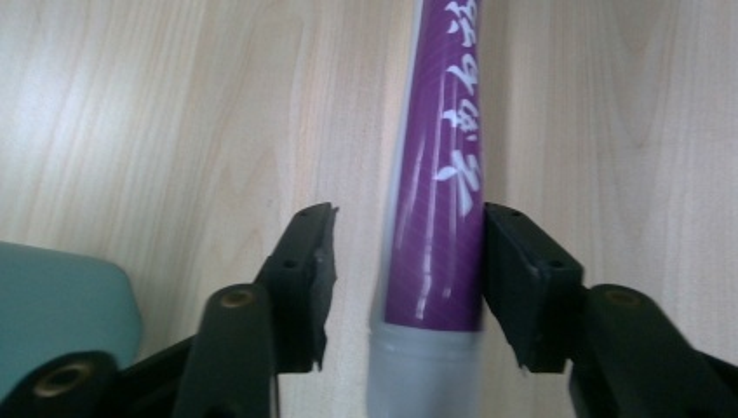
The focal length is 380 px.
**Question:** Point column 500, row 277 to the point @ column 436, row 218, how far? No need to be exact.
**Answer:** 2 centimeters.

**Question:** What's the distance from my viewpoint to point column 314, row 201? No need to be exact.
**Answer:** 18 centimeters.

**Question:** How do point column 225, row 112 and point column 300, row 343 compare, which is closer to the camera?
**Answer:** Point column 300, row 343.

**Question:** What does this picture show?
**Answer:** A black two-fingered gripper is positioned around a purple and white tube-shaped object on a light wood-grain surface, with part of a teal object at the left edge.

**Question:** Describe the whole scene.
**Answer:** A light wood-grain surface fills the background. A purple tube-shaped object with white writing and a whitish end lies between the two black fingers of a gripper. Part of a smooth teal object is visible at the lower left.

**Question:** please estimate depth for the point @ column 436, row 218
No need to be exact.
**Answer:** 9 centimeters.

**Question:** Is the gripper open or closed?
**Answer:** Open

